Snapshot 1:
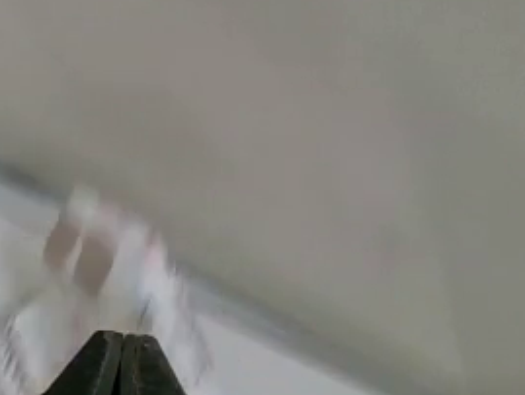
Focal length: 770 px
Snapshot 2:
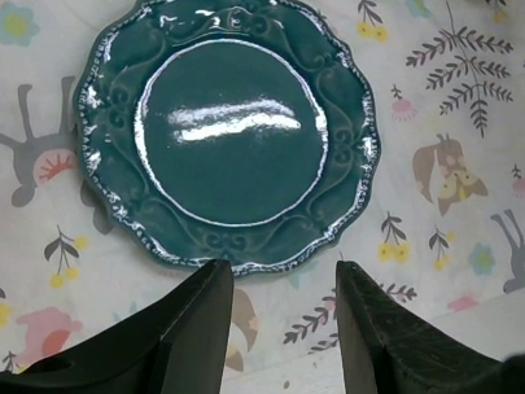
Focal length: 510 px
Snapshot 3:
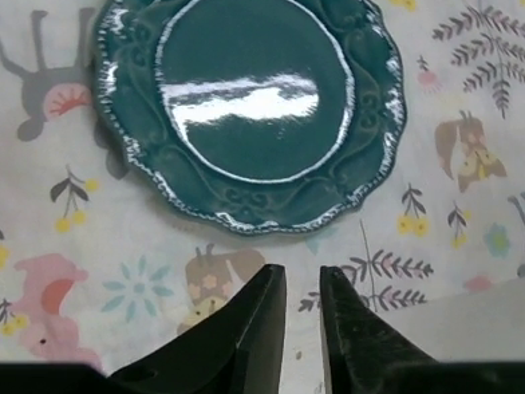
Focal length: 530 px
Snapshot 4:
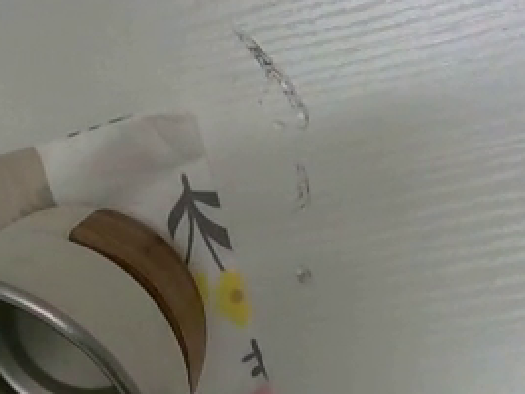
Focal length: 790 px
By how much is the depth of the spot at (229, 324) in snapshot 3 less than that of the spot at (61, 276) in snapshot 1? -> 49.3 cm
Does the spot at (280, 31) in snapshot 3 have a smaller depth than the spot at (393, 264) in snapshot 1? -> yep
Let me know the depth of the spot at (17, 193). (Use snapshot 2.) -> about 31.8 cm
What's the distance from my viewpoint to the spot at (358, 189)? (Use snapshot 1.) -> about 60.8 cm
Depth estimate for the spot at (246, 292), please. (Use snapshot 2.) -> about 34.9 cm
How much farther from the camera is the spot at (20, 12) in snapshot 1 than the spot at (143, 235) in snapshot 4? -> 26.2 cm
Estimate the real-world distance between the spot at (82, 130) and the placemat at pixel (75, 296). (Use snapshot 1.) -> about 13.6 cm
